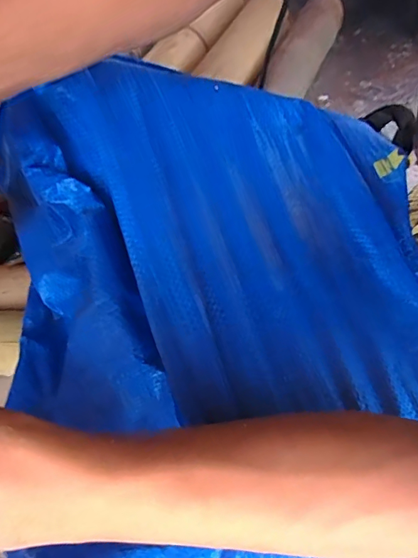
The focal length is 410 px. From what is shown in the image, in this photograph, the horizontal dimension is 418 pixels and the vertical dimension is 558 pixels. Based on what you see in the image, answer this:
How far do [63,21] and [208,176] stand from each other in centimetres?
13.7

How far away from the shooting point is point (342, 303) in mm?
333

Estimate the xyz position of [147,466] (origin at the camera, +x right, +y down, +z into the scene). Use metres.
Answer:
(-0.024, 0.073, 0.145)

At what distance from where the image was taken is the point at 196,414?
24.7 cm

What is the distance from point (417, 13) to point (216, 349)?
0.873 metres

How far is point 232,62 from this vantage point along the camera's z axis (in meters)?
0.732

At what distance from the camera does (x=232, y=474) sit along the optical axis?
0.153 metres

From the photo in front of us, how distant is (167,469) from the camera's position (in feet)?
0.481

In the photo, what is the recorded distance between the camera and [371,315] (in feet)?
1.086

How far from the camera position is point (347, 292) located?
1.129ft

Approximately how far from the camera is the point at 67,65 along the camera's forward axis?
372 millimetres

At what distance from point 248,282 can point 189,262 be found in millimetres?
47

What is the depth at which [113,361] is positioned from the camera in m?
0.305

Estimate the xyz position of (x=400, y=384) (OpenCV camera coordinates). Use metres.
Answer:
(0.144, 0.082, 0.292)

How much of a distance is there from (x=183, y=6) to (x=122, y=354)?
0.256 m

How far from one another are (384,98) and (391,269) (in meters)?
0.552

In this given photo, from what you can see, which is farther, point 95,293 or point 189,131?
point 189,131

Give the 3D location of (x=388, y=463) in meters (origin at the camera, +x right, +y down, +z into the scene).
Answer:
(0.083, 0.086, 0.168)

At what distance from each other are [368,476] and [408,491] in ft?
0.067
